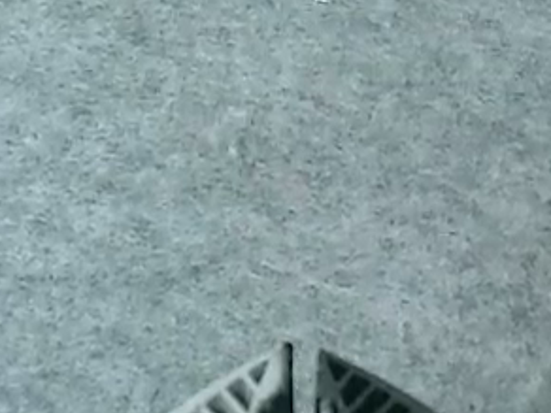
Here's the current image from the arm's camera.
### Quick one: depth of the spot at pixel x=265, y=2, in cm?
40.9 cm

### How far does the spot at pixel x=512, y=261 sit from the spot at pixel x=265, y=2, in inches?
6.6 in

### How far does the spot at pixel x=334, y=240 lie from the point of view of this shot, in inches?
14.0 in

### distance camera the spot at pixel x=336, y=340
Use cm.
34.2 cm

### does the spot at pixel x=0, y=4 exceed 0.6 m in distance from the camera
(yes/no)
No

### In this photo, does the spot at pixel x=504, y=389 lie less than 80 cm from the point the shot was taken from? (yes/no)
Yes

